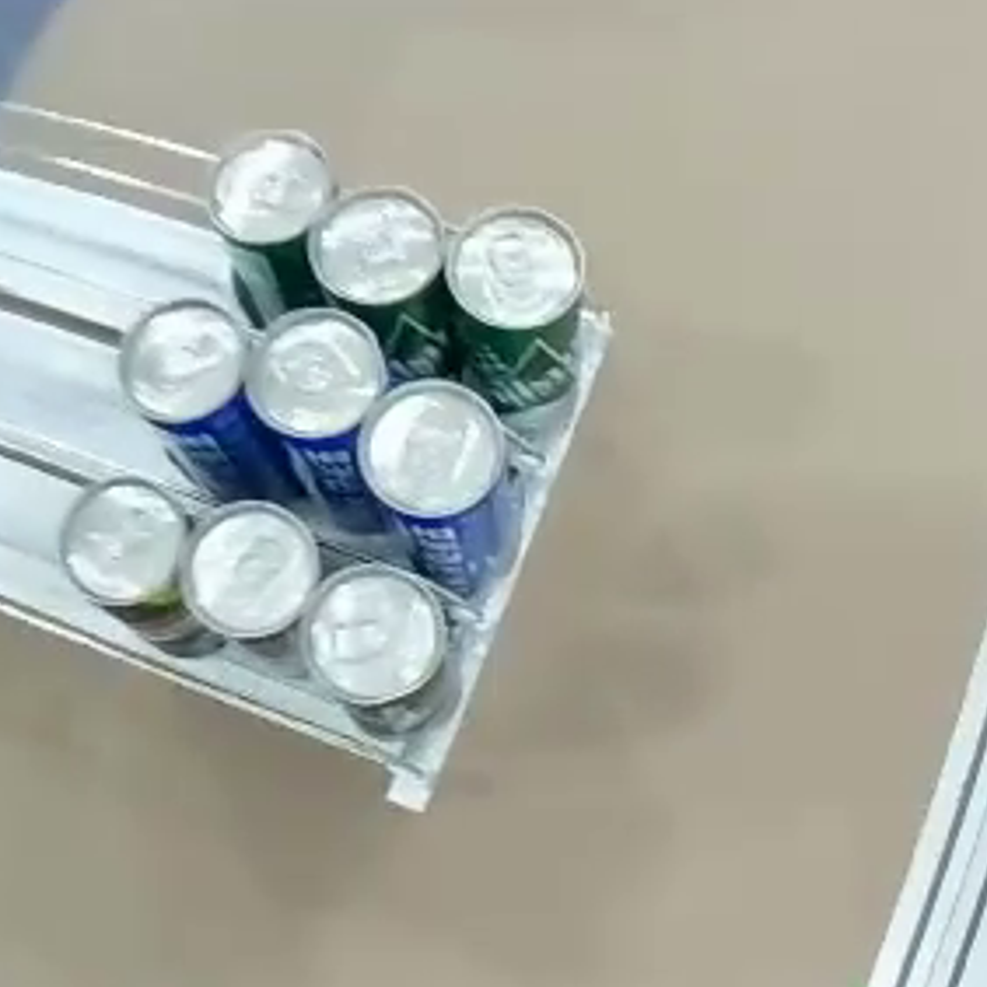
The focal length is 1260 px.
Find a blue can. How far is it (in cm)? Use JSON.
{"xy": [187, 355], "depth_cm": 45.9}
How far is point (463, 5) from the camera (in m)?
0.637
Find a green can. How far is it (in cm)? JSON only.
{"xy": [512, 264], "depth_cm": 45.6}
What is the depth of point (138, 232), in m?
0.618
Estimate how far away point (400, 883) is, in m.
0.560
